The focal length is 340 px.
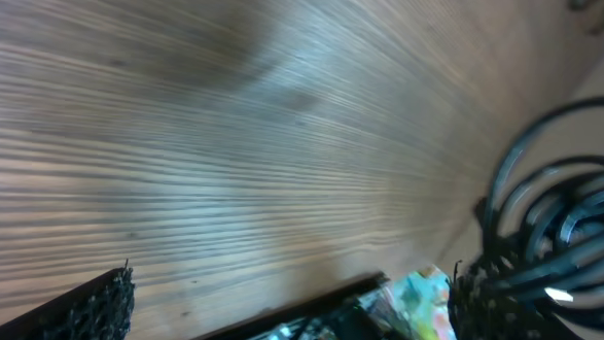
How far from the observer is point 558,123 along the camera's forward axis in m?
0.802

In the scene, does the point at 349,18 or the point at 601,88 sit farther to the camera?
the point at 601,88

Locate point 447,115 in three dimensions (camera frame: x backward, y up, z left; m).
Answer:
(-0.408, 0.066, -0.176)

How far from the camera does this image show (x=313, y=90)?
0.239m

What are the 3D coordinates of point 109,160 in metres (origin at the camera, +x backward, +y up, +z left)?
(-0.173, 0.005, 0.102)

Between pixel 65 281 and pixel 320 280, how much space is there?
32.9 centimetres

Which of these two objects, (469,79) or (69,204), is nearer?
(69,204)

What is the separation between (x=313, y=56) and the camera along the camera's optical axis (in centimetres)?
22.0

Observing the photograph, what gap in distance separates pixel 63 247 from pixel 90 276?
0.035 m

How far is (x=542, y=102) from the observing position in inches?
25.68

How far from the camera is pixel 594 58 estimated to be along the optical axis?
2.313ft

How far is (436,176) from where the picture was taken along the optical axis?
0.514 metres

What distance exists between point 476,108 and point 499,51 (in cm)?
8.3

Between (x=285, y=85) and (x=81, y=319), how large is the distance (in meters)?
0.176

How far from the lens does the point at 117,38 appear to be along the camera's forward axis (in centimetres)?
14.4

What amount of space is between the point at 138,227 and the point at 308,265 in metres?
0.243

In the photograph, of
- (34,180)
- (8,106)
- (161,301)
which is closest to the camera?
(8,106)

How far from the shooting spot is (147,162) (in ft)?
0.620

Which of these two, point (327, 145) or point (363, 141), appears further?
point (363, 141)

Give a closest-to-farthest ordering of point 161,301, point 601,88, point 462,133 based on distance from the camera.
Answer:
point 161,301 → point 462,133 → point 601,88

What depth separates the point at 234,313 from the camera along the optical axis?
365mm

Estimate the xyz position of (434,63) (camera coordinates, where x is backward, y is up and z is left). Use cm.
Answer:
(-31.9, 10.2, -12.6)

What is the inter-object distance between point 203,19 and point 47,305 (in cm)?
13.9
